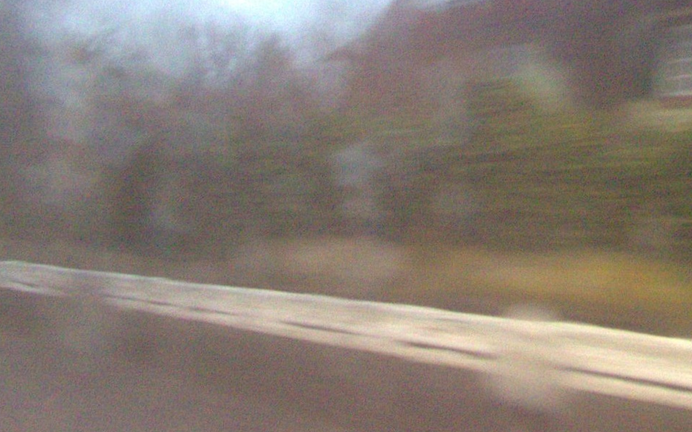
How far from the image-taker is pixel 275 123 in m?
9.92

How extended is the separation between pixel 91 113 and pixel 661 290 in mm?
10713

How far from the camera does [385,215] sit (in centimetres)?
861

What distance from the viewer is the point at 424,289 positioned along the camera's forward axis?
8.34 metres

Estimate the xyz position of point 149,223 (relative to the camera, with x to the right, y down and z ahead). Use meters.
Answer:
(-3.12, 0.11, 11.90)

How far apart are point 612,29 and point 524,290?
4713 mm

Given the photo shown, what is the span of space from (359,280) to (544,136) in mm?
3142

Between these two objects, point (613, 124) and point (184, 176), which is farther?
point (184, 176)

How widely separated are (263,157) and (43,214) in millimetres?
6726

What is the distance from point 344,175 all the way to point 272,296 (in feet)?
6.02

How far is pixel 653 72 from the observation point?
32.5 feet

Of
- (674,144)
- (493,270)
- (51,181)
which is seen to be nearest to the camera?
(674,144)

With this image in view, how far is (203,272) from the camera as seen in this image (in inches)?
448

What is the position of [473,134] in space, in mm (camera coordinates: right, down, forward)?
(1347, -835, 7541)

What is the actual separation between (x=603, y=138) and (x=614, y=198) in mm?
579

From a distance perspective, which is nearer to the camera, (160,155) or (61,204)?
(160,155)

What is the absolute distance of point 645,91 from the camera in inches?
398

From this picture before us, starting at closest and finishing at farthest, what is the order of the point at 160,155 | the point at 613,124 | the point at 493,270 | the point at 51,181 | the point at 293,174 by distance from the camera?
the point at 613,124 → the point at 493,270 → the point at 293,174 → the point at 160,155 → the point at 51,181

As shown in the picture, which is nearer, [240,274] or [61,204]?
[240,274]

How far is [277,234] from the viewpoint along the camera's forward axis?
1004 centimetres

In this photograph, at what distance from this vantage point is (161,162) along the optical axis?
1179 centimetres

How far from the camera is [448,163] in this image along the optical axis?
795 cm

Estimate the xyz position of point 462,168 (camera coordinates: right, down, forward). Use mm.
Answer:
(1262, -493, 7703)
